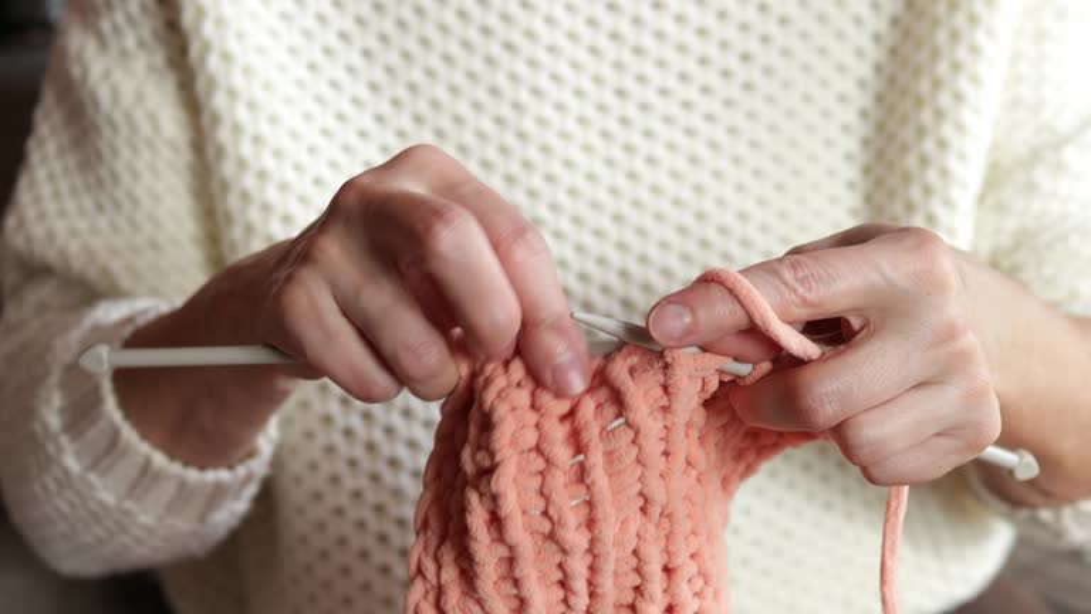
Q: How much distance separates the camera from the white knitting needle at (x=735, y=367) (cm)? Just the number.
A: 48.9
